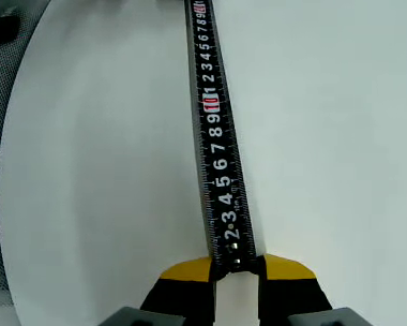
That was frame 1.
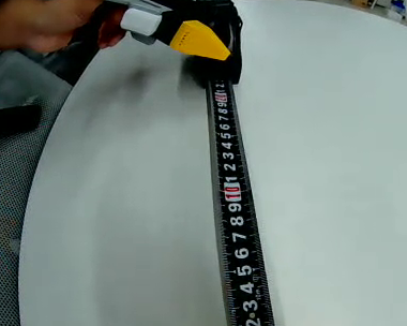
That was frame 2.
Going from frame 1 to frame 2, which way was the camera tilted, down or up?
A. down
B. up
B. up
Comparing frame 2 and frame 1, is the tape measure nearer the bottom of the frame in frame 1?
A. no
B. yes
A. no
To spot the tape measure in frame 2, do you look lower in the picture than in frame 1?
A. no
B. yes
B. yes
